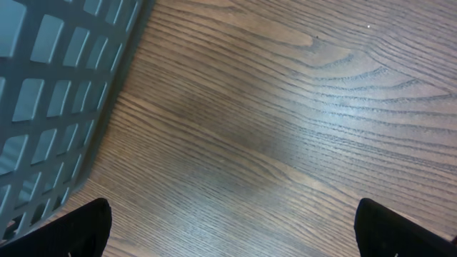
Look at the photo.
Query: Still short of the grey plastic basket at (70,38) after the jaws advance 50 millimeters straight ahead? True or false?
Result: true
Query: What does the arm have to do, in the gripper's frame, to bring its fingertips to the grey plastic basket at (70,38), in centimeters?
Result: 9.9 centimeters to the left / 6.0 centimeters up / 8.3 centimeters forward
